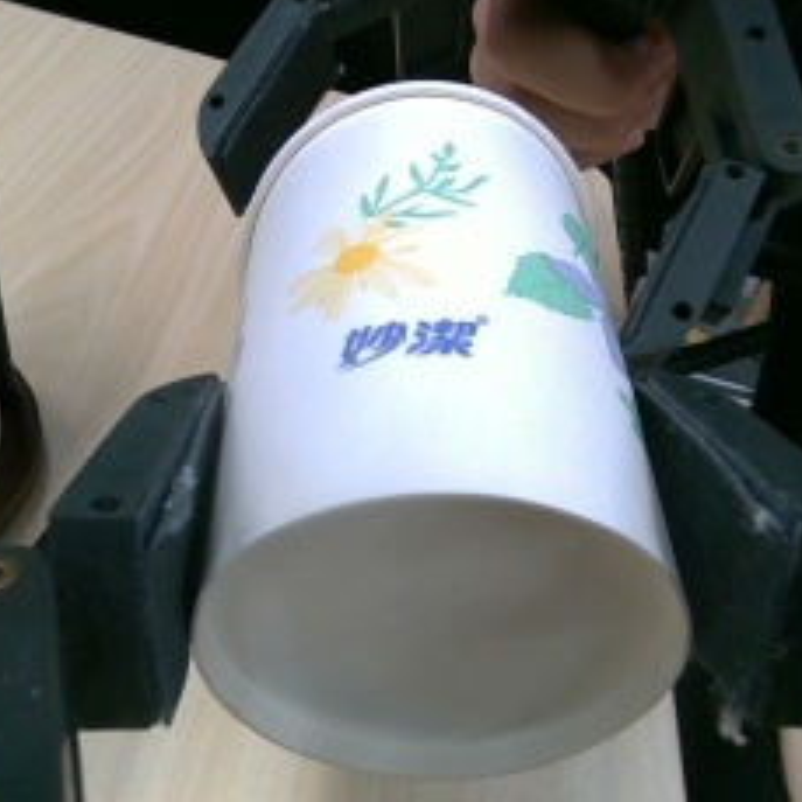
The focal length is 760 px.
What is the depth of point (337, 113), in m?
0.107
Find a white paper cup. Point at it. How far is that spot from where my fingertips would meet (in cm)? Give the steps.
Where the fingertips would meet: pixel (423, 425), depth: about 11.2 cm
White paper cup: pixel (443, 618), depth: about 7.3 cm
Ahead = object depth - fingertip depth = 7.3 - 11.2 = -3.9 cm
Right of the fingertips: about -0.2 cm
Down from the fingertips: about 1.6 cm
Total distance = sqrt(ahead^2 + right^2 + down^2) = sqrt((-3.9)^2 + (-0.2)^2 + 1.6^2) = 4.2 cm
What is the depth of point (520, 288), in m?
0.080
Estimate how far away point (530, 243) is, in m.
0.086
